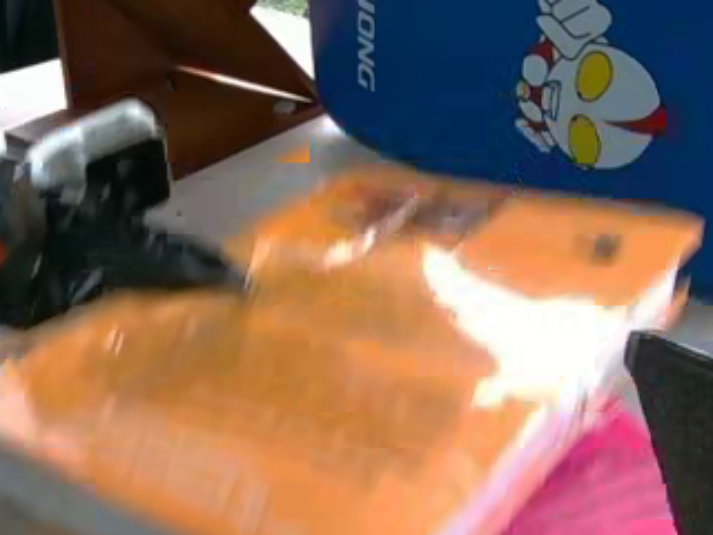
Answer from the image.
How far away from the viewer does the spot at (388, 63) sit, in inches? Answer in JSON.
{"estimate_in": 20.5}
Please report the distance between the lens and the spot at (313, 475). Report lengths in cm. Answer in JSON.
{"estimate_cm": 24.0}
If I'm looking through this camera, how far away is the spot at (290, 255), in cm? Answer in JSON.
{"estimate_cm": 34.7}
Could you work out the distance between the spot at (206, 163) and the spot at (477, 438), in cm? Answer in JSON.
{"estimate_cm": 36.9}
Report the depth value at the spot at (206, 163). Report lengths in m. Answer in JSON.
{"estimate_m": 0.577}
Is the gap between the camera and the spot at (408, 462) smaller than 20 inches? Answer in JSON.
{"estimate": true}
